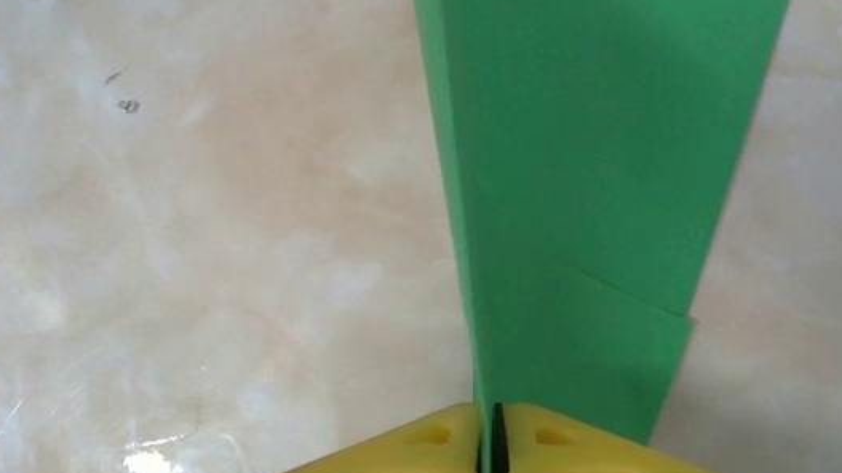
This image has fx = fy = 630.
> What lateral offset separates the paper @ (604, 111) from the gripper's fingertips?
22 millimeters to the right.
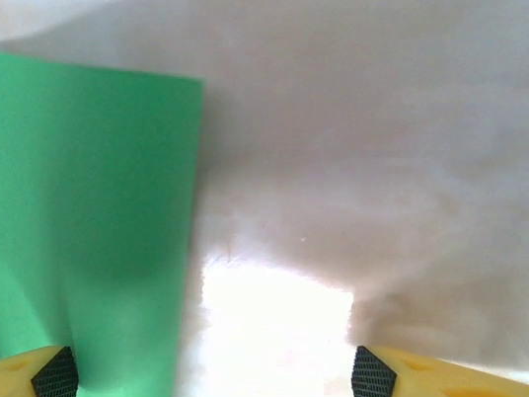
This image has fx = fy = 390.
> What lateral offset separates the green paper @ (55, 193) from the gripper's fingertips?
42 millimeters to the left.
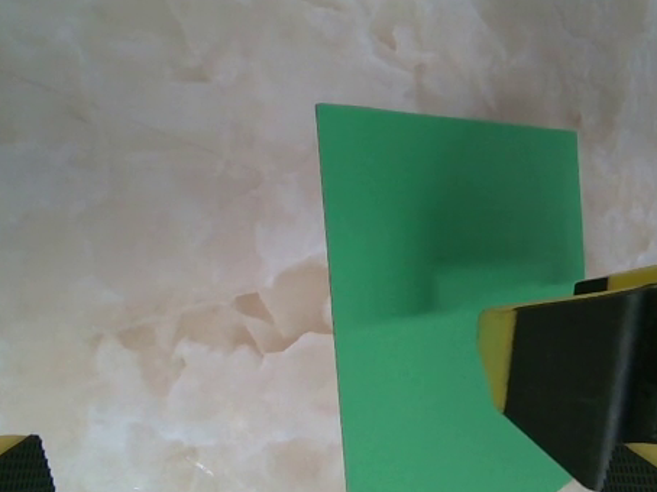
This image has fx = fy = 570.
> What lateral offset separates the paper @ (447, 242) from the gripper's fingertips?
51 millimeters to the right.
